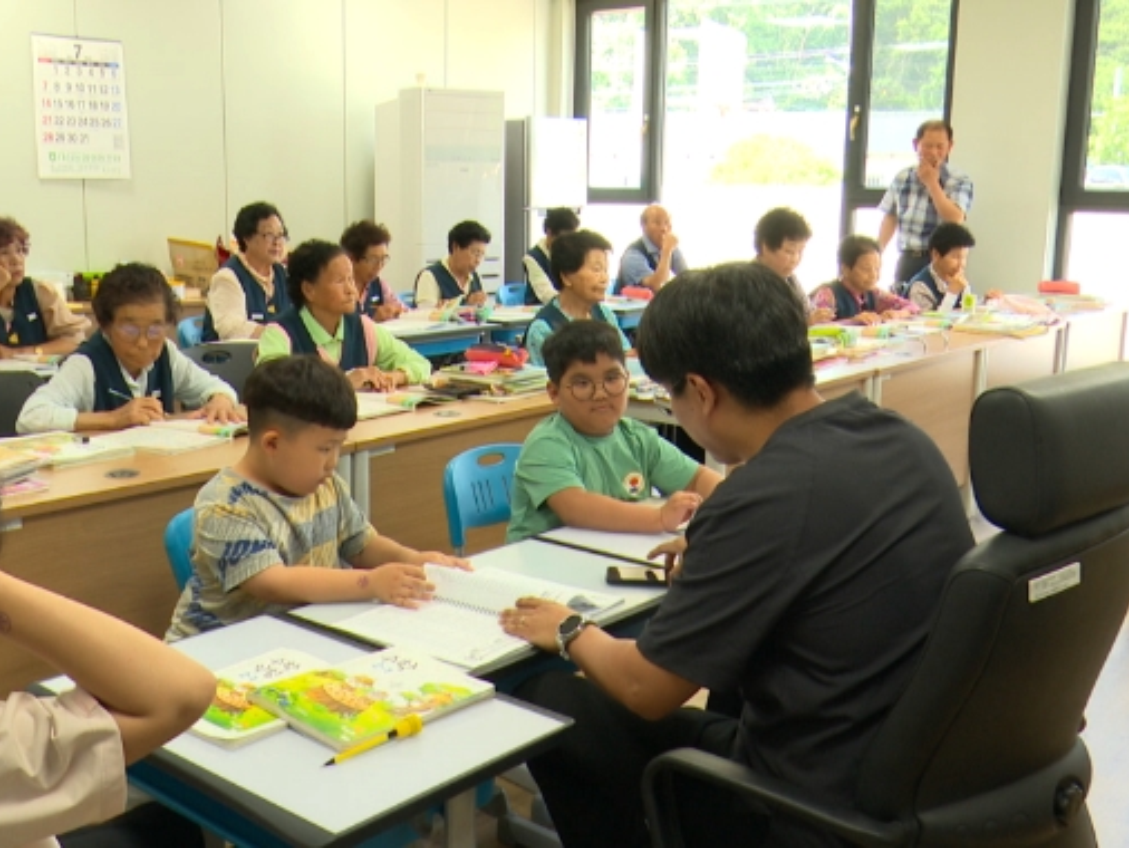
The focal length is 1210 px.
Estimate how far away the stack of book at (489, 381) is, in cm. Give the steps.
Opposite edges: (430, 384), (547, 380)
Real size ≈ 40.3 cm
Size in the image = √((547 − 430)² + (384 − 380)²) = 117 px
Depth = focal length × real size / size in the image = 1210 × 40.3 / 117 = 416.8 cm
